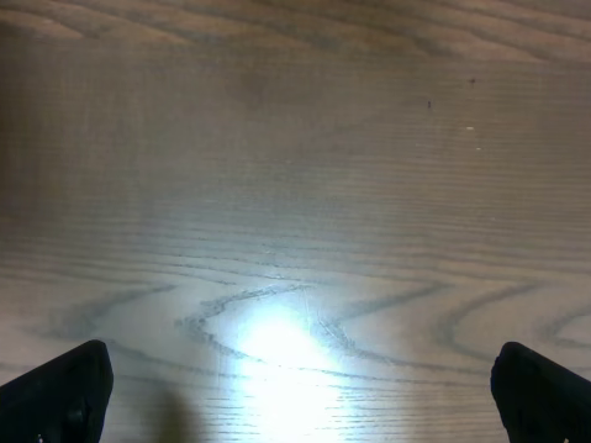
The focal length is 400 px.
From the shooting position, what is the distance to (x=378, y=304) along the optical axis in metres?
0.331

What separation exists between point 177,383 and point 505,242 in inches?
11.67

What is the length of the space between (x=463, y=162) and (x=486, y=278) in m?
0.100

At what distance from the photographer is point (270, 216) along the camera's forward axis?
315 mm

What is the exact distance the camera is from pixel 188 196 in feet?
1.014

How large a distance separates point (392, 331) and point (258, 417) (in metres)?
0.137

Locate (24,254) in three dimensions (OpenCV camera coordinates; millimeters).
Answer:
(-209, 26, 309)

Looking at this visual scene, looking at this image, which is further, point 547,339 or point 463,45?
point 547,339

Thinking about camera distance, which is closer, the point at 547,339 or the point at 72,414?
the point at 72,414

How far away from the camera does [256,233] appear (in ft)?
1.038

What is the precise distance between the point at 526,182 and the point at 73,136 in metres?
0.354

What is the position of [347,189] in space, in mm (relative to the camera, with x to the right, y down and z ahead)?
(41, -25, 315)

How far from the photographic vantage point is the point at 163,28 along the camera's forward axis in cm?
28.9

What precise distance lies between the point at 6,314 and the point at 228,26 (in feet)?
0.921

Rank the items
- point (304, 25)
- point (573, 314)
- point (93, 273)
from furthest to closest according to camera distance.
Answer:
1. point (573, 314)
2. point (93, 273)
3. point (304, 25)

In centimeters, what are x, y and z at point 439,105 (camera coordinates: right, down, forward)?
(11.2, -9.0, 30.8)

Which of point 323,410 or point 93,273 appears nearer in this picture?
point 93,273

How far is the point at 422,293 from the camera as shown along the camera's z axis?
331 millimetres

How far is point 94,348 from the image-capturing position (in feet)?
0.297

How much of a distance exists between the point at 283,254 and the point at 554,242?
0.228 metres

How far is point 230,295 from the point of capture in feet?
1.060

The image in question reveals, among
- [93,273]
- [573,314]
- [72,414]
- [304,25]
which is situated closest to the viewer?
[72,414]

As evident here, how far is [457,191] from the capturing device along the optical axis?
0.320 meters
